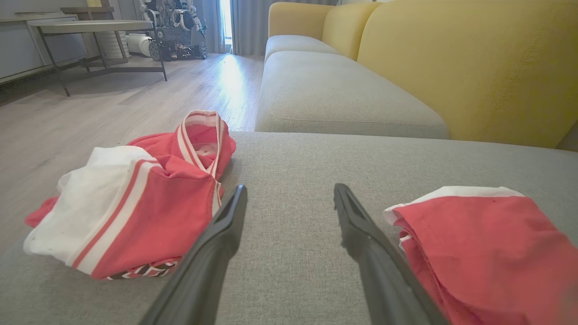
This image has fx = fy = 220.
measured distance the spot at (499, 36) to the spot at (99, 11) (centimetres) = 309.3
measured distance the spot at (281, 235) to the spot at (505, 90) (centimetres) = 68.4
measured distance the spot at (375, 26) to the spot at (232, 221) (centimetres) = 150.7
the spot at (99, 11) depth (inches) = 80.1
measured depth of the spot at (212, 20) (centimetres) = 306.0
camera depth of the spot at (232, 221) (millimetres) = 81
